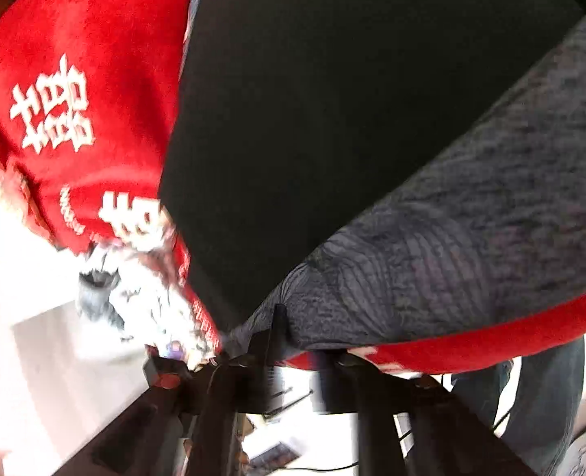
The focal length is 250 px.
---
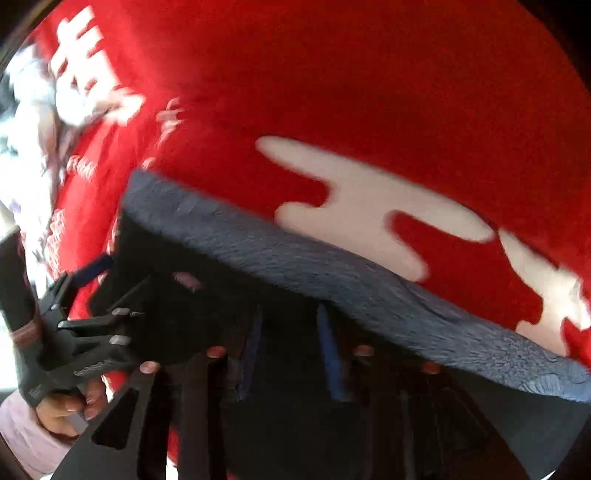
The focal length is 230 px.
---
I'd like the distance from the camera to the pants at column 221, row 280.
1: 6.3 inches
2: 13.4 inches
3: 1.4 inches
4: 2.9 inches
1
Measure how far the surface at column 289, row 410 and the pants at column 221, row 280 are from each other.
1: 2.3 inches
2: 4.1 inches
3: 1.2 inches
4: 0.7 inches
2
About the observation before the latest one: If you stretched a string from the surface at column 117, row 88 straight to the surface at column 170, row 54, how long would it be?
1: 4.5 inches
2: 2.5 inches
1
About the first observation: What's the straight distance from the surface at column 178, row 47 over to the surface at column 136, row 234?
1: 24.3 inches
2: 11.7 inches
1
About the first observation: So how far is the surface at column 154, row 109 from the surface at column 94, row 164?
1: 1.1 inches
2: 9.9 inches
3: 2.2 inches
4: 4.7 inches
2
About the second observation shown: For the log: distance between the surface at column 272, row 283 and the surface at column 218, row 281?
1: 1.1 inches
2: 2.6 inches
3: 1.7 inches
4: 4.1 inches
3
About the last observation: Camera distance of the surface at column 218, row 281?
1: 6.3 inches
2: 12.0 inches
1
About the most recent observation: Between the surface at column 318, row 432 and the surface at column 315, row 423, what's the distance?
0.3 inches
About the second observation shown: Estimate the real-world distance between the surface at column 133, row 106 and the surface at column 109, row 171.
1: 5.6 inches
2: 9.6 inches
1
